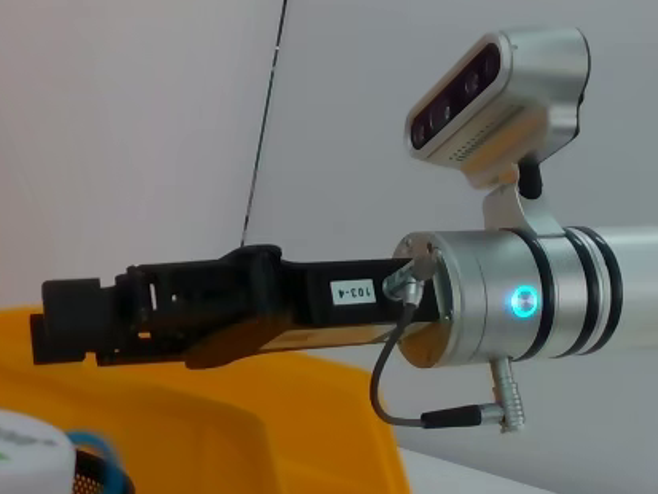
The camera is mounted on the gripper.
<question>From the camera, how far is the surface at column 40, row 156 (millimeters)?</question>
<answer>It's about 615 millimeters away.</answer>
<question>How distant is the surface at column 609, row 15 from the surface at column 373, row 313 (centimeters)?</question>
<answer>My estimate is 50.6 centimeters.</answer>
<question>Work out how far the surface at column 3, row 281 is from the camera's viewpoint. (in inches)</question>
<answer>Looks like 23.8 inches.</answer>
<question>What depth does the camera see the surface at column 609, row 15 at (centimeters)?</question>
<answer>Roughly 79.3 centimeters from the viewpoint.</answer>
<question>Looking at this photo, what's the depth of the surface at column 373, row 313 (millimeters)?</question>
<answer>About 382 millimeters.</answer>
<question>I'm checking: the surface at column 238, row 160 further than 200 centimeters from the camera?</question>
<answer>no</answer>
